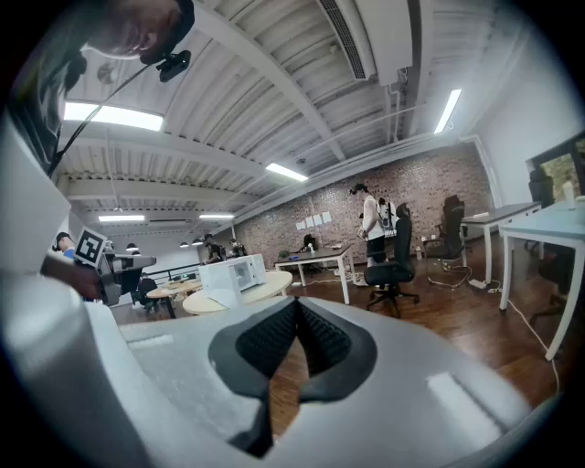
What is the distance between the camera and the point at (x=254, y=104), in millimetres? ~1385mm.
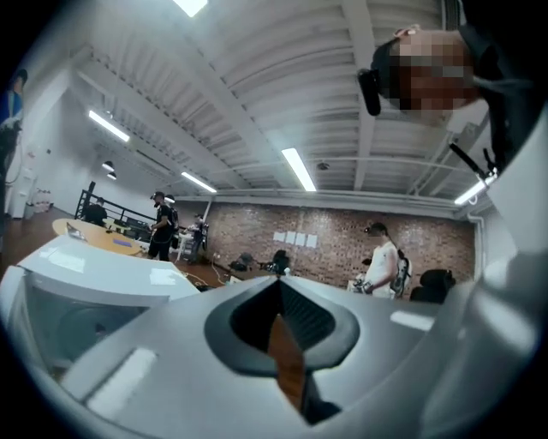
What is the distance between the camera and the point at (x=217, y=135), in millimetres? ~2125mm.
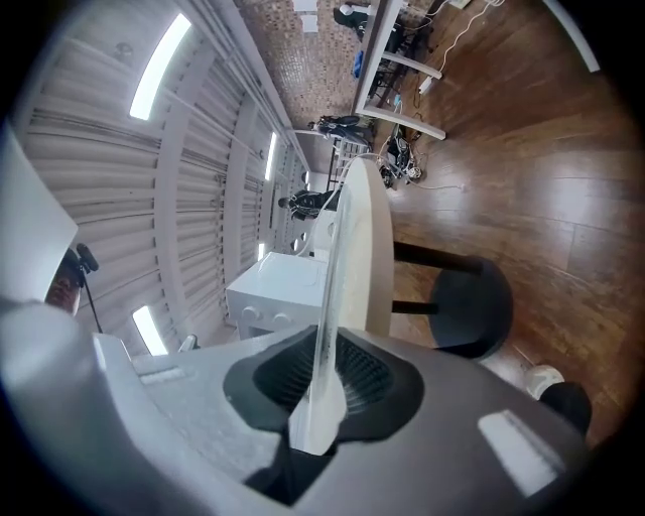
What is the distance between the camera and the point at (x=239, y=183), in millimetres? ~2469mm.
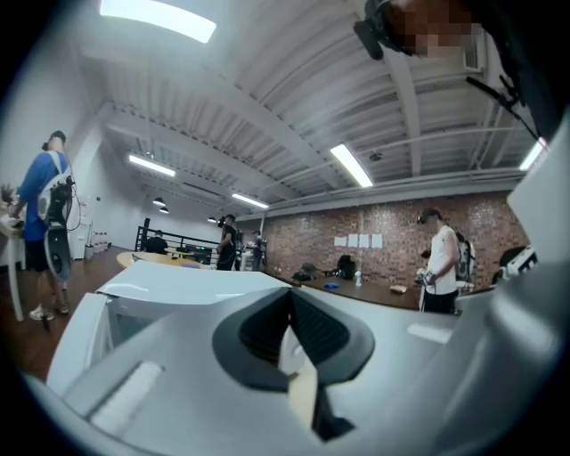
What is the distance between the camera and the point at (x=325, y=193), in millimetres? ~3007mm.
